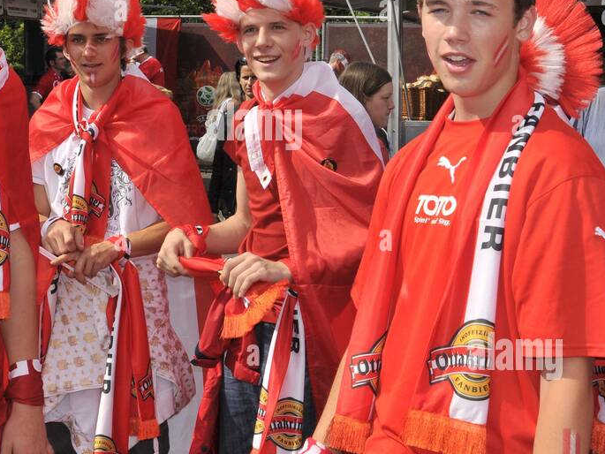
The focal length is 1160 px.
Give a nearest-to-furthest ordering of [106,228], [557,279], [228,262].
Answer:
[557,279] → [228,262] → [106,228]

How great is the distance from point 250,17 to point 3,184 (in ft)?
5.37

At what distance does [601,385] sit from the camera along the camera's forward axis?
8.51 ft

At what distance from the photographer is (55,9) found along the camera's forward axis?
486cm

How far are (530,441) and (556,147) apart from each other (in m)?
0.57

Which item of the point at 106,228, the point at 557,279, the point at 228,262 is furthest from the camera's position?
the point at 106,228

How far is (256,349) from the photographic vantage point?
4098 millimetres

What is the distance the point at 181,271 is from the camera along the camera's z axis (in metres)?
4.22

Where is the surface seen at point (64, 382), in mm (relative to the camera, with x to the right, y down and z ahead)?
(-936, 610, 4553)

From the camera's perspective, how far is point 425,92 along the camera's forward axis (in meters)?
11.2

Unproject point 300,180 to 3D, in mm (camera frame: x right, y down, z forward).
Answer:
(-7, -161, 4020)

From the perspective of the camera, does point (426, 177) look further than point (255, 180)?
No

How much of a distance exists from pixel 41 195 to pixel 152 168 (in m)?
0.55

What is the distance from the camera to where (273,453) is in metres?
4.01

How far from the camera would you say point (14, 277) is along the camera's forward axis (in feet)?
9.57

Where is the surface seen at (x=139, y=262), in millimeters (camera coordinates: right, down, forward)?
(-662, 145, 4673)

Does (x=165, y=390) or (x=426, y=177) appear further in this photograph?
(x=165, y=390)

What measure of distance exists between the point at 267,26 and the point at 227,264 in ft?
3.09

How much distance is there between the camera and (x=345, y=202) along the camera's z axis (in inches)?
156

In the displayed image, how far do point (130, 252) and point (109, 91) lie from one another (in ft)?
2.43

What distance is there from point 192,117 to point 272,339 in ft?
50.6

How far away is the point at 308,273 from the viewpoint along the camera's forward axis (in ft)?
12.9

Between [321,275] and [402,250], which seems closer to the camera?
[402,250]
